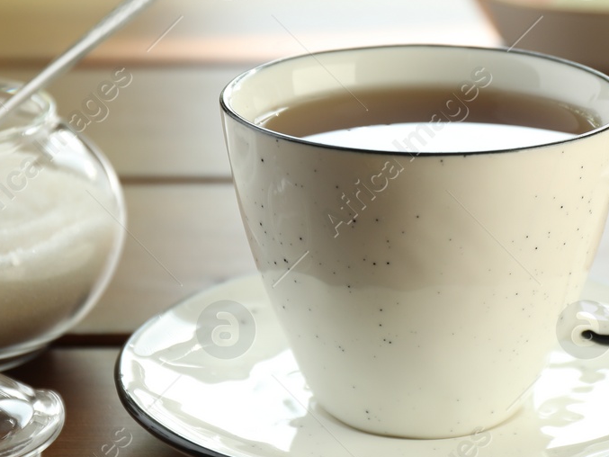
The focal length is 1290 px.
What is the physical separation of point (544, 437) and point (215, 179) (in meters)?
0.30

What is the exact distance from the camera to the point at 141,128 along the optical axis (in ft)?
2.39

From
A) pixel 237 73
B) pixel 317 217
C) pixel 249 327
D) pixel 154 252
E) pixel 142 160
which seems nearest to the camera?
pixel 317 217

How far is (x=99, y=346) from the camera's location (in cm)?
48

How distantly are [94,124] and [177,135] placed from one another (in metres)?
0.05

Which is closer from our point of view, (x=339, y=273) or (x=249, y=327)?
(x=339, y=273)

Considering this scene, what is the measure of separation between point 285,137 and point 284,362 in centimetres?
10

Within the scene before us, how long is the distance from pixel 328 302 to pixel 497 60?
0.36ft

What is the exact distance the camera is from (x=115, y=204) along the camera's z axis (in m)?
0.49

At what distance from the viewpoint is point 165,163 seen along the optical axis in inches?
26.6

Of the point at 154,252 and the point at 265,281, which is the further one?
the point at 154,252

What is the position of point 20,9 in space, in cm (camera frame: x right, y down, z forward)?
(-21, -16, 97)

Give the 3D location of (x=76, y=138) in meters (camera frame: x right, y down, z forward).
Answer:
(-0.09, -0.03, 0.50)

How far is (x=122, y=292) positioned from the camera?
20.8 inches

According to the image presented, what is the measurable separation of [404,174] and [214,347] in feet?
0.40

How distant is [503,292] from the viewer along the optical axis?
381 millimetres

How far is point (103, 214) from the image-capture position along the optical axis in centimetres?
48

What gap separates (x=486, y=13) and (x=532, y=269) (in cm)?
45

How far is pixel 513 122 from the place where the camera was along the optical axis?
42 cm

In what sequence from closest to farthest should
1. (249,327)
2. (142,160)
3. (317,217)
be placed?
(317,217)
(249,327)
(142,160)

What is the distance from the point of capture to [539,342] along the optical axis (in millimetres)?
399

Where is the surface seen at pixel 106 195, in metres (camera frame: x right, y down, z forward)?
(-0.07, -0.01, 0.49)

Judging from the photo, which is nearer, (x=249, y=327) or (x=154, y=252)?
(x=249, y=327)
